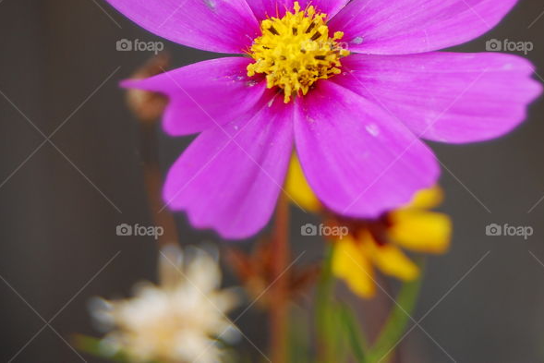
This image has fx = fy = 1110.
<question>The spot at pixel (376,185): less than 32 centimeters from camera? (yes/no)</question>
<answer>Yes</answer>
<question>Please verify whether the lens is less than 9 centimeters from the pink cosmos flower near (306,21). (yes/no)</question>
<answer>No</answer>
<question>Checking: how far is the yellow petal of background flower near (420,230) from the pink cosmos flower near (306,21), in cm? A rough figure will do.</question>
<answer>Estimated: 6 centimeters.</answer>
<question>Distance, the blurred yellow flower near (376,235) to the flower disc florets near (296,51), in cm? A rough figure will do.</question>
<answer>It comes to 5 centimeters.</answer>
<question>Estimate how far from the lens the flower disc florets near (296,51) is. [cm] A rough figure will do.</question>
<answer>Roughly 16 centimeters from the viewpoint.</answer>
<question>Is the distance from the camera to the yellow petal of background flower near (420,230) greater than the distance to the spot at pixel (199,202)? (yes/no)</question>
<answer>Yes</answer>
